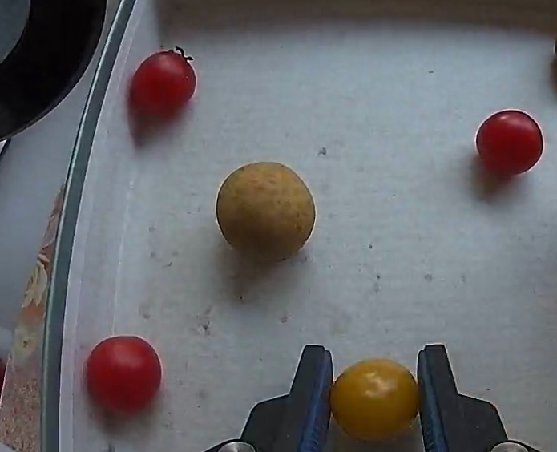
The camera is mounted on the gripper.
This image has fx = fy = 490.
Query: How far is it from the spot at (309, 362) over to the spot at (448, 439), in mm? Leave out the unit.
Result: 40
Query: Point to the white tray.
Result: (411, 2)
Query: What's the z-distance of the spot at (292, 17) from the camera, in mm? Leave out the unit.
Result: 176
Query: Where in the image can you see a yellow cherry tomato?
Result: (375, 397)
